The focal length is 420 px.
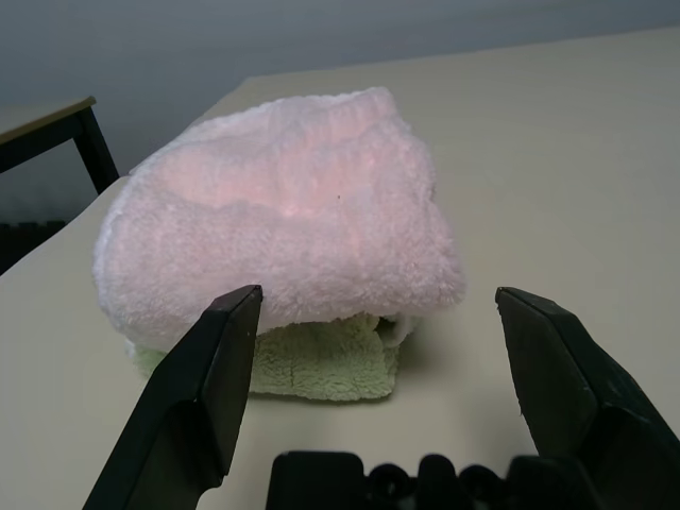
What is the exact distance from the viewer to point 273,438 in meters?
0.15

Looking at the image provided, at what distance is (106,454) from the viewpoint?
0.16 metres

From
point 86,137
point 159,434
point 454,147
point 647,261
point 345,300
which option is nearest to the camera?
point 159,434

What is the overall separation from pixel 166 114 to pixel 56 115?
0.37m

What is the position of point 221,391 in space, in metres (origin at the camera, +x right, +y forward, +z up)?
(-0.025, 0.088, -0.028)

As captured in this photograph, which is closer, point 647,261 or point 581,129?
point 647,261

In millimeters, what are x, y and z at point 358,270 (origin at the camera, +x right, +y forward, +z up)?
(5, 130, -3)

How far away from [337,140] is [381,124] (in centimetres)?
2.0

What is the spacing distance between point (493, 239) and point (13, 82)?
152.5 centimetres

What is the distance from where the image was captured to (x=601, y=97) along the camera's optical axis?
47.1 centimetres

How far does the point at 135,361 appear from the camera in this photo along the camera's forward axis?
0.610ft

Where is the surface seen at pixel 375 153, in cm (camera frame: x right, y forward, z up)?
(1.3, 15.7, 4.0)

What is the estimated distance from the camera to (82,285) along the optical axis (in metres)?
0.26

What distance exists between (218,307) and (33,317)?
199 mm

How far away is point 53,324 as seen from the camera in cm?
23.0

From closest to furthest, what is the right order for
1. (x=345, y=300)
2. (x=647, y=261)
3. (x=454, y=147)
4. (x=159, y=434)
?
(x=159, y=434) < (x=345, y=300) < (x=647, y=261) < (x=454, y=147)

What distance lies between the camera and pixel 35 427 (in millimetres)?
171

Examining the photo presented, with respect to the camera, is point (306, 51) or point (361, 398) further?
point (306, 51)

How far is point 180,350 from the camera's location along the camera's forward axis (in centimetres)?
8.9

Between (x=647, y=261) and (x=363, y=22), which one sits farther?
(x=363, y=22)

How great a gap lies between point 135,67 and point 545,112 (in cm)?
109.6

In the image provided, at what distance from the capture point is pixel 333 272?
0.13m

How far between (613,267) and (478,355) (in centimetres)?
9.9
